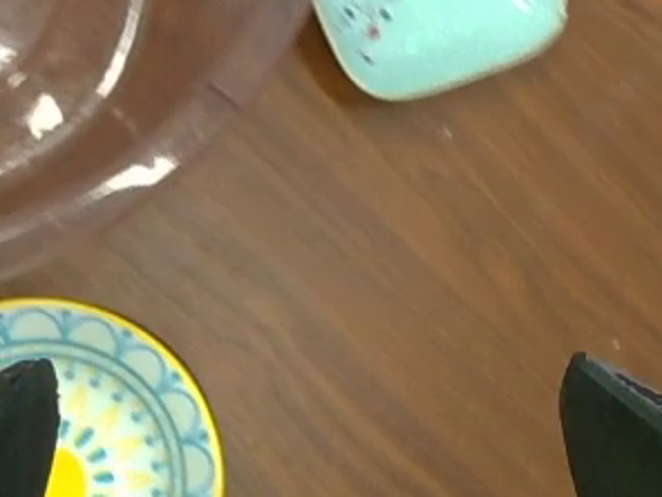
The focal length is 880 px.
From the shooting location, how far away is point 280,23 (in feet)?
0.832

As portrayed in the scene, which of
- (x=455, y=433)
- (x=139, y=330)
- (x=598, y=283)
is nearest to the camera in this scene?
(x=139, y=330)

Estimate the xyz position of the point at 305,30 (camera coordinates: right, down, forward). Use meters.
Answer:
(-0.013, -0.105, 0.426)

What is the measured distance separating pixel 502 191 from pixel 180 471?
9.19 inches

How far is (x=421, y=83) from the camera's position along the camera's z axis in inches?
16.59

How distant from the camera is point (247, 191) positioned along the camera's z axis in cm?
41.3

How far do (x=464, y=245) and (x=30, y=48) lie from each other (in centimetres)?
22.7

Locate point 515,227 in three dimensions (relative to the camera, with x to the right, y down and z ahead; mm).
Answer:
(96, -11, 462)

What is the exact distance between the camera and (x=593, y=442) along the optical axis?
5.16 inches

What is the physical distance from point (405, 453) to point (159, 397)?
166 millimetres

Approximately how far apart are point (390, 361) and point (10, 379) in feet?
1.048

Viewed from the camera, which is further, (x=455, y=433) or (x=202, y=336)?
(x=455, y=433)

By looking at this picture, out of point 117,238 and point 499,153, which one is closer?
point 117,238

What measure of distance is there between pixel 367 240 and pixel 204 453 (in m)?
0.165

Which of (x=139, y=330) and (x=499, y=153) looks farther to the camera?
(x=499, y=153)

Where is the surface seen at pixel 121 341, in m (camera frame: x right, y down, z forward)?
(-0.073, 0.032, 0.303)

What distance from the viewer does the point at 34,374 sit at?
0.444 ft

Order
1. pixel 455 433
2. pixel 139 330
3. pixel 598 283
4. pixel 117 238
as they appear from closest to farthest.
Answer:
pixel 139 330 → pixel 117 238 → pixel 455 433 → pixel 598 283

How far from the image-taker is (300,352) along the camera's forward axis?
1.374 ft

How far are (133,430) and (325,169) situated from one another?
0.162 meters

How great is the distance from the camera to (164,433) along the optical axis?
1.039 ft

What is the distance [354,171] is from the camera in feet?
1.418

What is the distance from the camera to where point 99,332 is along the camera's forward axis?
0.303m
